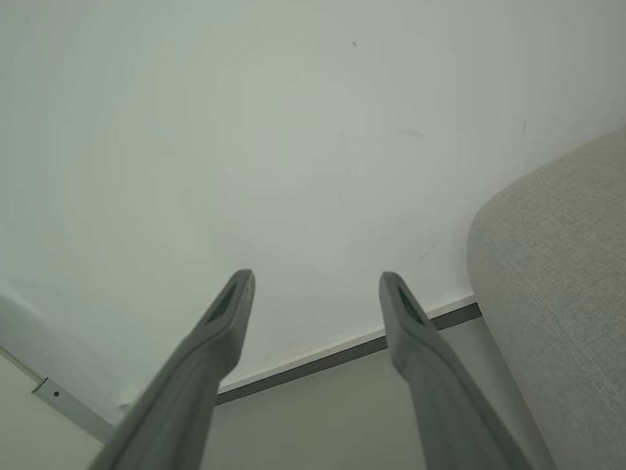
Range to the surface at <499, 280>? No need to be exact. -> 34 cm.
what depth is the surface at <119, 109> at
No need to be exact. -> 58 cm.
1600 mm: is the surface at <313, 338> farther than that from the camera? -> No.
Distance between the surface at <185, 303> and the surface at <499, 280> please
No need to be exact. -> 68 cm.
